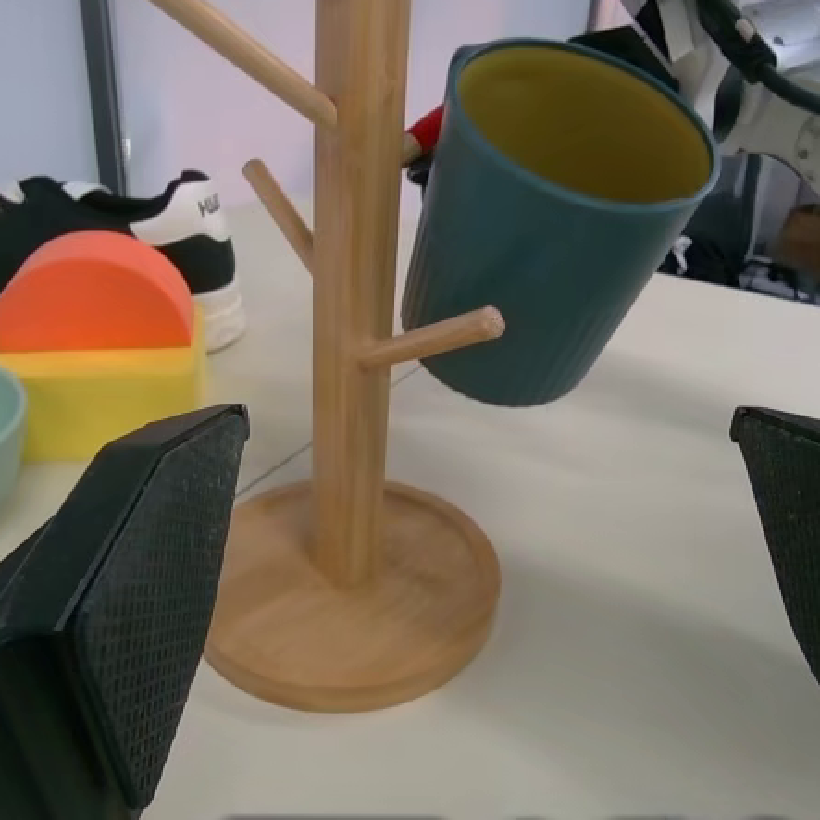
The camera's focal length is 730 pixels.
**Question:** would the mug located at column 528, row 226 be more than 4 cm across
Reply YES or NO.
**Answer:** YES.

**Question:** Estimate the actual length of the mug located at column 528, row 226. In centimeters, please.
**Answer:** 13

